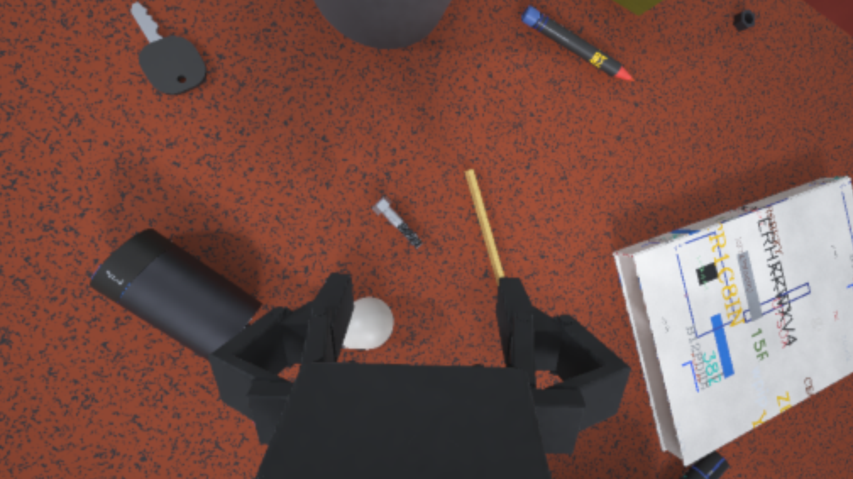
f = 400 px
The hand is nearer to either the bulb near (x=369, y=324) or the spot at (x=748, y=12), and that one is the bulb near (x=369, y=324).
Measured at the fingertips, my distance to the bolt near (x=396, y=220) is 2.3 inches.
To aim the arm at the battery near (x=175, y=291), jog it 4.2 inches left and 0.1 inches up.
